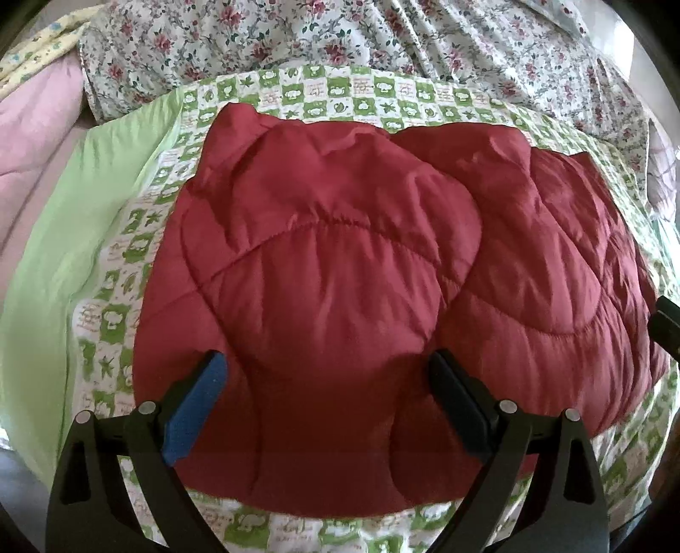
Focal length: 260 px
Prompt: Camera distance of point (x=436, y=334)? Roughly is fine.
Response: About 11 centimetres.

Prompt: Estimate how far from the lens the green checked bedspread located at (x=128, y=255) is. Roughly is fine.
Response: Its depth is about 24 centimetres.

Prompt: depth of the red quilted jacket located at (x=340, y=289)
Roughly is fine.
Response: 12 centimetres from the camera.

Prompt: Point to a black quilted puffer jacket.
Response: There isn't a black quilted puffer jacket in this view.

